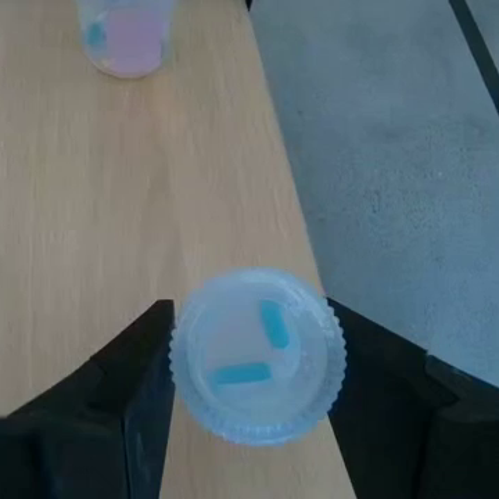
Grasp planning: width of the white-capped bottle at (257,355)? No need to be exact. 3 centimetres
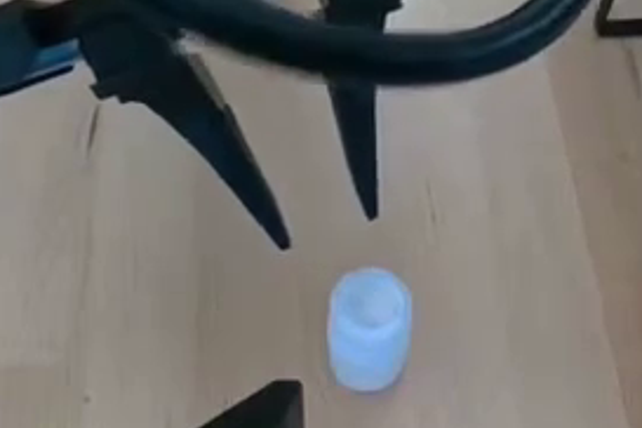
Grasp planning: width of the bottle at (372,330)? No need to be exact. 3 centimetres
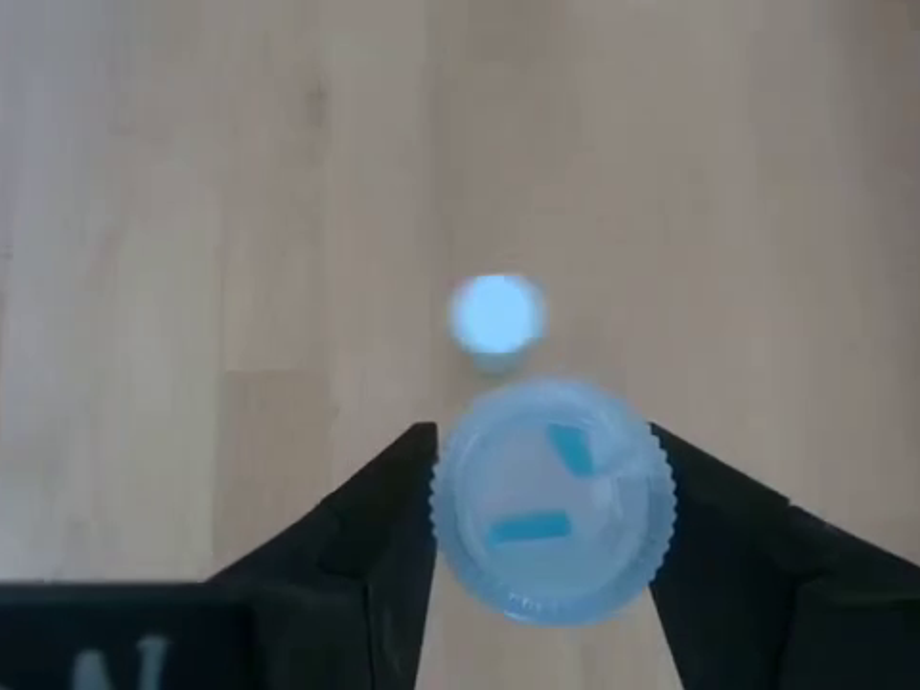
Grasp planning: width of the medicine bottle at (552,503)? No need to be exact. 3 centimetres
